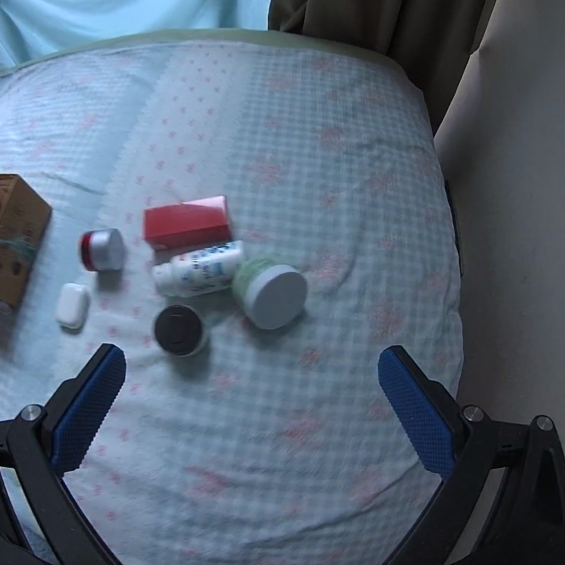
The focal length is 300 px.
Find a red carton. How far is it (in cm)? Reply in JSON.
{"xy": [195, 222], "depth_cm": 33.1}
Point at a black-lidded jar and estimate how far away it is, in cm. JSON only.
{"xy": [179, 329], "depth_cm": 28.7}
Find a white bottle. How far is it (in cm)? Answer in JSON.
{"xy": [203, 271], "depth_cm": 30.5}
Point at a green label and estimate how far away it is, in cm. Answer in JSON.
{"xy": [250, 269], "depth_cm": 29.2}
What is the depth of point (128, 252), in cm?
36.3
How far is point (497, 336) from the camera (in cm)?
35.6
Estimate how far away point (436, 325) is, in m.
0.31
